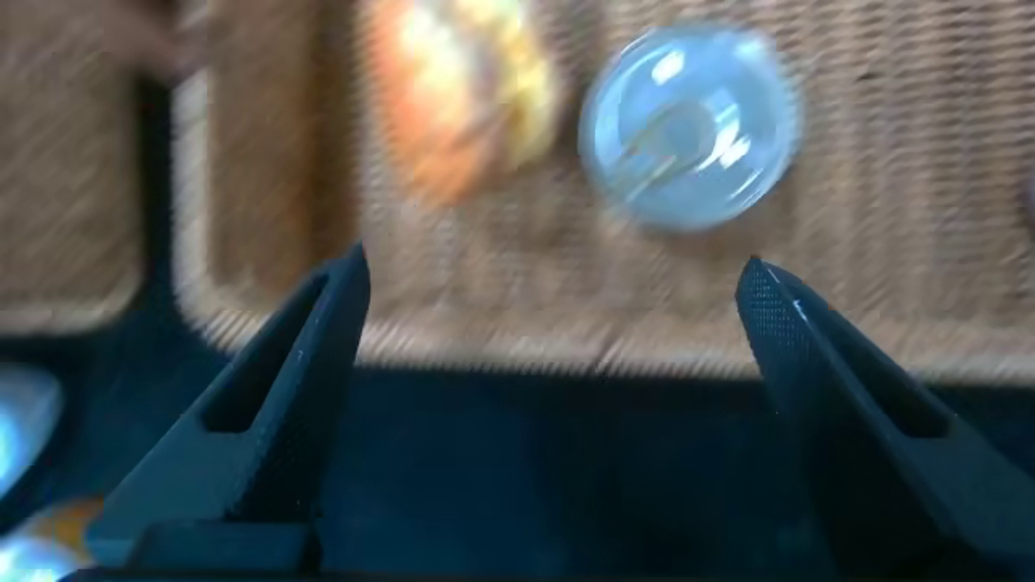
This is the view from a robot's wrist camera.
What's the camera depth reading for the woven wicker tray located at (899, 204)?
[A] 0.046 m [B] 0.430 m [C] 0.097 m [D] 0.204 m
[D]

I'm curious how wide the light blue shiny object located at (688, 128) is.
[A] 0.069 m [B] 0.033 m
[A]

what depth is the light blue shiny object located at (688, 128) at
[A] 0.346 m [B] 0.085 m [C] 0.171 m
[C]

